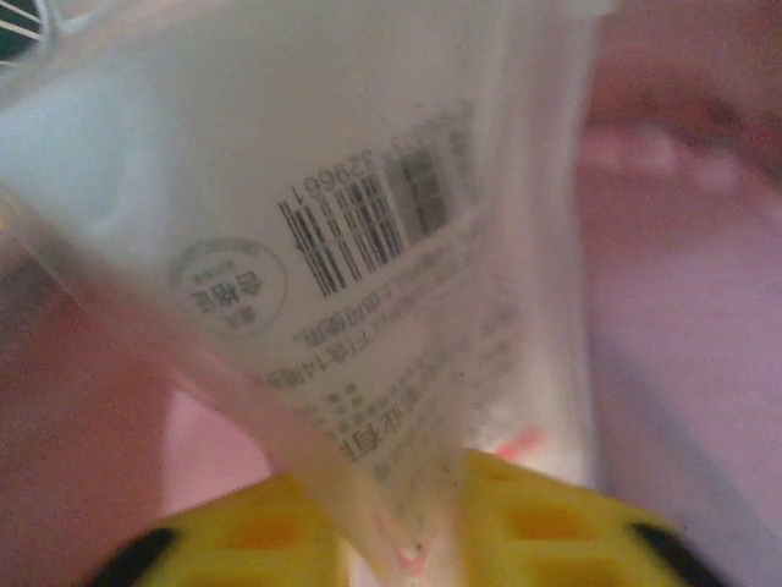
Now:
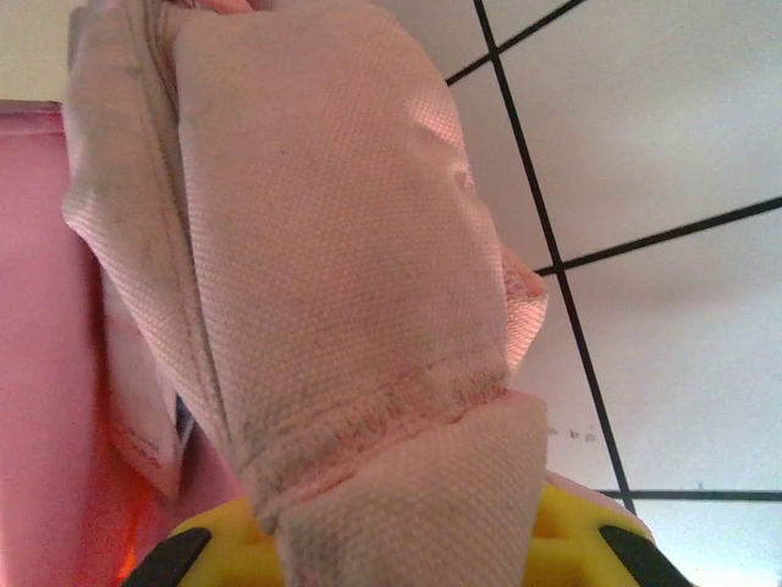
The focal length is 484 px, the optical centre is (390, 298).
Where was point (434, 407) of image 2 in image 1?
moved
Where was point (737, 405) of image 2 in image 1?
out of view
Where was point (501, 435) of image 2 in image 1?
moved
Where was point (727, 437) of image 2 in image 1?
out of view
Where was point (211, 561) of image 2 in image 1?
on the gripper
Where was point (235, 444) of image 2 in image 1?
moved
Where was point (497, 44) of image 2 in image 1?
out of view
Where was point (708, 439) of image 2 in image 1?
out of view
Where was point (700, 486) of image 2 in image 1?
out of view
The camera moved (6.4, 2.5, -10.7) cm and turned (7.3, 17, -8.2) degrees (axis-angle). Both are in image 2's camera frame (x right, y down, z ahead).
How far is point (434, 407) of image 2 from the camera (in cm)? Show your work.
Same point in image 1: it moved, so can't triangulate
Depth by eye ≈ 7.3 cm
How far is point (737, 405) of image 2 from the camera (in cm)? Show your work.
Same point in image 1: out of view, so can't triangulate
Depth by eye ≈ 17.5 cm
